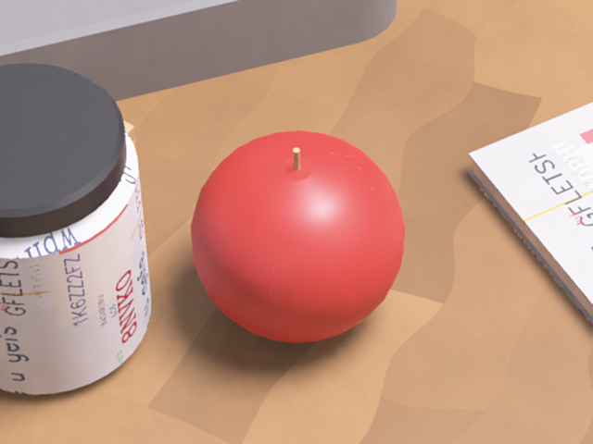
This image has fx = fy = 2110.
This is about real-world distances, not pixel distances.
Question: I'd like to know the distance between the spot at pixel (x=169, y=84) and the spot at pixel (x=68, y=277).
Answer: ~7.1 in

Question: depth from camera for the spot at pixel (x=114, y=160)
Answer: The camera is 29.5 in from the spot at pixel (x=114, y=160).

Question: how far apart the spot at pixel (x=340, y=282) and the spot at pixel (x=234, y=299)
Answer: Somewhere around 1.6 in.

